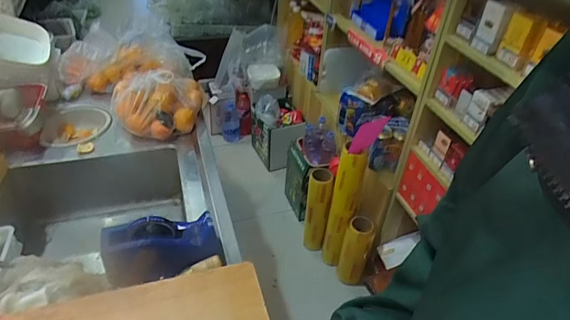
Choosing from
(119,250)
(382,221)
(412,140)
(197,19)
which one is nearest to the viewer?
(119,250)

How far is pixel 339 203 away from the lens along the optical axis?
143.6 centimetres

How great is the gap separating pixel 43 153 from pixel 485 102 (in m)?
1.09

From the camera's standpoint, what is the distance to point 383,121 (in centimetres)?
131.3

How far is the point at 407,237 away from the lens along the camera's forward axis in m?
1.51

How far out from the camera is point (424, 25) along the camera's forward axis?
1.36 m

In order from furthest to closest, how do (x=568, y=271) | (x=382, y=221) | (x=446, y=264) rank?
(x=382, y=221)
(x=446, y=264)
(x=568, y=271)

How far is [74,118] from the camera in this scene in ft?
3.63

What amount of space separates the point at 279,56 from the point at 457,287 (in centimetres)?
172.7

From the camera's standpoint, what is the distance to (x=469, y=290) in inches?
8.95

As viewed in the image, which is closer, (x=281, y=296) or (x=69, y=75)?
(x=69, y=75)

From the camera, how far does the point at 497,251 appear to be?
0.22 m

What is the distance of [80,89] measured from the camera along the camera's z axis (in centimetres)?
112.3

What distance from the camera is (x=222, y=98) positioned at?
2.01m

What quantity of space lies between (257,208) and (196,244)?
42.91 inches

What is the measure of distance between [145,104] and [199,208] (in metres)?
0.32

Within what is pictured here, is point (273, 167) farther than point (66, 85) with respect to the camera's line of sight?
Yes

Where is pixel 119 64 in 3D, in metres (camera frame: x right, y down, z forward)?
(-0.473, -0.275, 1.143)

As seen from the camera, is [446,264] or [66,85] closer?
[446,264]

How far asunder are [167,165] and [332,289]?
0.95m

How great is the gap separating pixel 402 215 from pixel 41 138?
3.829 feet

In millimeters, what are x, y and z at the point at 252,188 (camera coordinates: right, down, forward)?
(-153, 136, 1888)

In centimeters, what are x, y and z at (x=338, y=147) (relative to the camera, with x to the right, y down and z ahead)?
(22.2, -5.3, 164.8)
